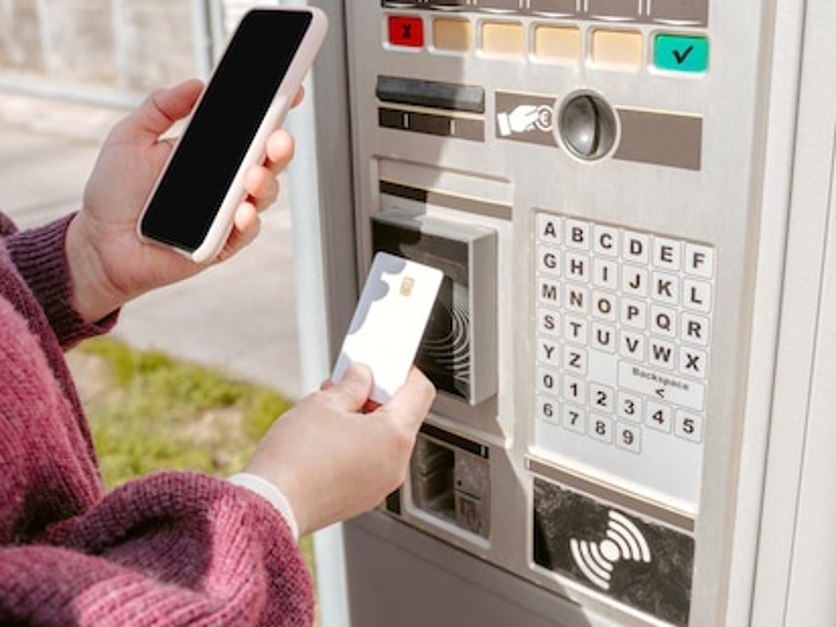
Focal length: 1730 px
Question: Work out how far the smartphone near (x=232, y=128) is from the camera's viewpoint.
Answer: 0.941 meters.

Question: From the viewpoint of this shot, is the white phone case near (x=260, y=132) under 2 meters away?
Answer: Yes.

